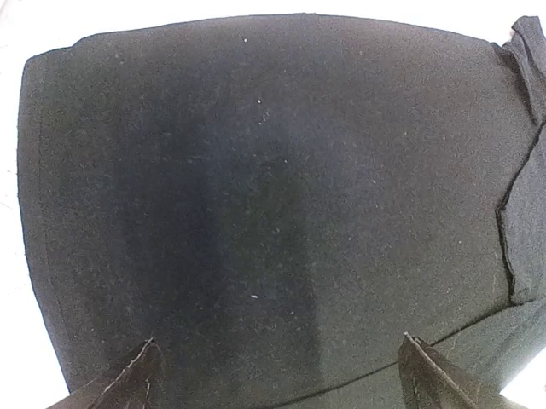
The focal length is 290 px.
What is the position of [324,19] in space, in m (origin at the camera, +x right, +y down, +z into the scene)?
(0.035, -0.143, 0.181)

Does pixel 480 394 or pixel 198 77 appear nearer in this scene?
pixel 480 394

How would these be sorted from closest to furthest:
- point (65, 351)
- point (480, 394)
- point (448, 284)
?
point (480, 394) → point (65, 351) → point (448, 284)

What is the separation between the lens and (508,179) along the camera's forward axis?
0.222 metres

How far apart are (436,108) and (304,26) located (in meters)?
0.123

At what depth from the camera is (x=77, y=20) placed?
14.5cm

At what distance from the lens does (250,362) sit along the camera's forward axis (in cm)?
17.5

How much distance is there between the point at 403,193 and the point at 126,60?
0.213 metres

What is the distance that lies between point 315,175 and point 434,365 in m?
0.134

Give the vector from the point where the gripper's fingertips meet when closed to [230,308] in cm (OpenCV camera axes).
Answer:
(-3.1, 0.9, 7.9)

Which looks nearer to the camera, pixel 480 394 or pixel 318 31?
pixel 480 394

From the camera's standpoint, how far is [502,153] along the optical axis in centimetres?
22.0

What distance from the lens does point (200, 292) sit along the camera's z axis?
16.8cm

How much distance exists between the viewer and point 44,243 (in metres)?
0.146

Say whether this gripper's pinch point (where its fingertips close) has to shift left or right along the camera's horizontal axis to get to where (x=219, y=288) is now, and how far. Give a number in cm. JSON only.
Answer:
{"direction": "left", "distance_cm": 3.7}

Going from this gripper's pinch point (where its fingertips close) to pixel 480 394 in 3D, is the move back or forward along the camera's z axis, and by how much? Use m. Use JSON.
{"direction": "back", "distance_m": 0.043}

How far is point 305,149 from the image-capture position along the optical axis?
179 millimetres

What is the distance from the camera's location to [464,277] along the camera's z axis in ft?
0.689

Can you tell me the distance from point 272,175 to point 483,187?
0.191 meters

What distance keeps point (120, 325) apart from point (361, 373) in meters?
0.177

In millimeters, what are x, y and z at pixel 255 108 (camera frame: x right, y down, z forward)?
(-14, -64, 172)

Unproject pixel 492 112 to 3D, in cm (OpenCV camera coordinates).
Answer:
(21.0, -9.6, 21.7)

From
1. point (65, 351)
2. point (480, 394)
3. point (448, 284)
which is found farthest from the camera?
point (448, 284)

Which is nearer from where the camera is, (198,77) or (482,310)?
(198,77)

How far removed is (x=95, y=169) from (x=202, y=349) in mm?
134

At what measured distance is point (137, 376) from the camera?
0.074 metres

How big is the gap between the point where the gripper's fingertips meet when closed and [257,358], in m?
0.096
